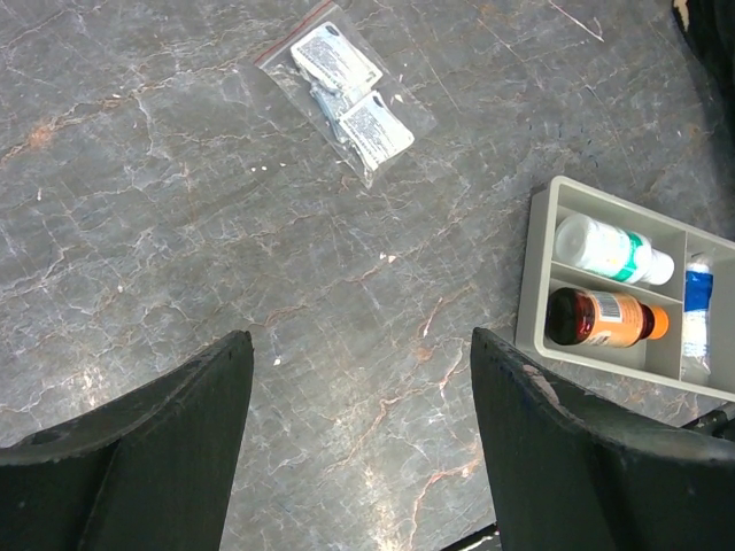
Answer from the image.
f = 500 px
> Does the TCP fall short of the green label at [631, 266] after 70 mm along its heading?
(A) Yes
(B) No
A
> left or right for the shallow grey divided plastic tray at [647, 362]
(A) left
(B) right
B
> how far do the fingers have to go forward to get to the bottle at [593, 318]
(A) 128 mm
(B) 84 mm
A
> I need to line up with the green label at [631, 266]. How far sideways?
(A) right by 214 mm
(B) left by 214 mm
A
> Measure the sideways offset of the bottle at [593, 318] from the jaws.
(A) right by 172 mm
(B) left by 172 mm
A
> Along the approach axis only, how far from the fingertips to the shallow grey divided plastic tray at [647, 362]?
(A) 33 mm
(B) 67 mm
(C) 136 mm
C
